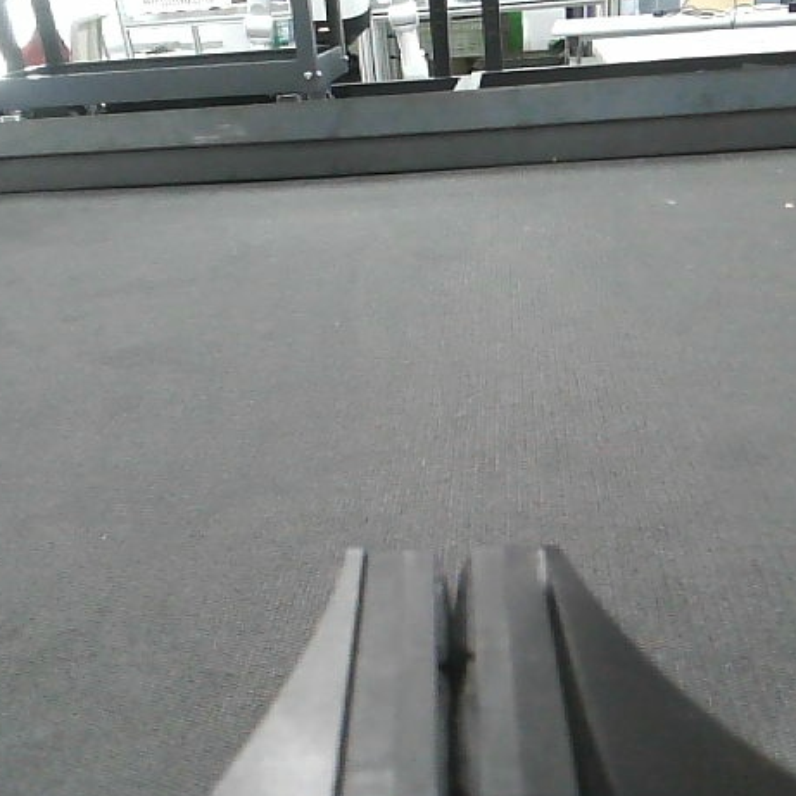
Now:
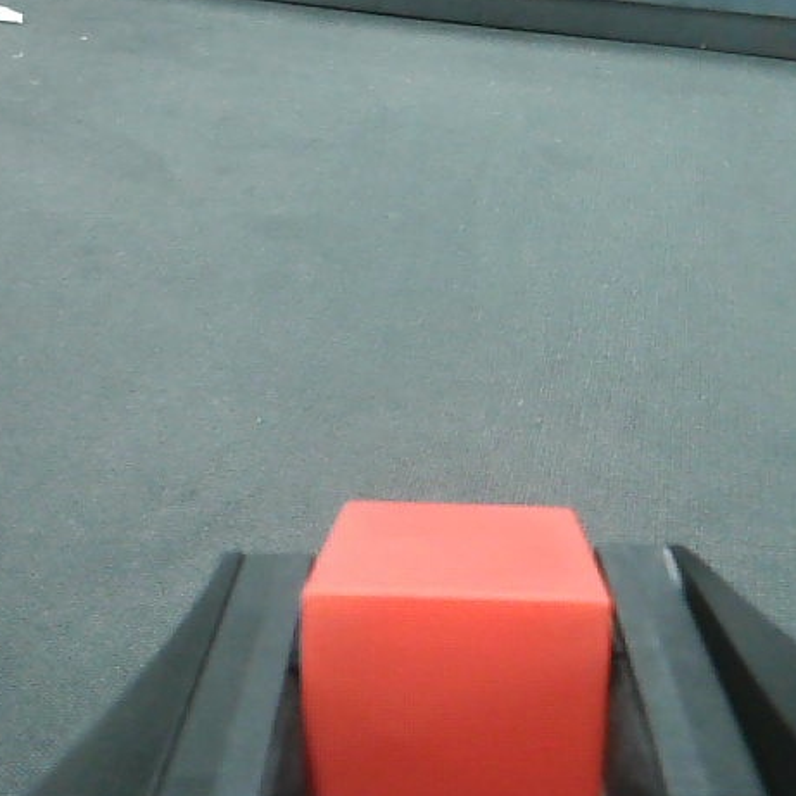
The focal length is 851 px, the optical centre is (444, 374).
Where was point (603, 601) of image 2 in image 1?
moved
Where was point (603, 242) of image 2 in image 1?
[490, 312]
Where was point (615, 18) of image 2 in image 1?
[466, 146]
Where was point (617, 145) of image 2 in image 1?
[488, 238]
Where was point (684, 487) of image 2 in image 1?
[629, 509]
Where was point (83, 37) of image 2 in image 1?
out of view
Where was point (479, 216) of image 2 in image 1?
[354, 312]
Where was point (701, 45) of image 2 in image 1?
[553, 157]
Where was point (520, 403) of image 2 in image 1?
[423, 463]
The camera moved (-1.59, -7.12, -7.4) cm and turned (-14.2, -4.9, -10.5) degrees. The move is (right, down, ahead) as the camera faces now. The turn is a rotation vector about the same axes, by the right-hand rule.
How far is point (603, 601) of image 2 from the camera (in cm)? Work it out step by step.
In image 1: it moved, so can't triangulate
Depth ≈ 9.2 cm
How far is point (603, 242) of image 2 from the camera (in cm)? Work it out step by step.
In image 1: (490, 312)
Lens distortion: small
Without the rotation = (490, 312) rotated by (14.2, 4.9, 10.5) degrees = (599, 108)
Parallax in y = 108 − 242 = -134 px
Pixels from centre = 108 − 374 = -266 px
Depth = (focal length × move down − pixels from centre × move ahead) / parallax = (851 × (-7.12) − (-266) × (-7.4)) / (-134) = (-6059.12 − 1968.4) / (-134) = -8027.52 / (-134) = 59.9 cm
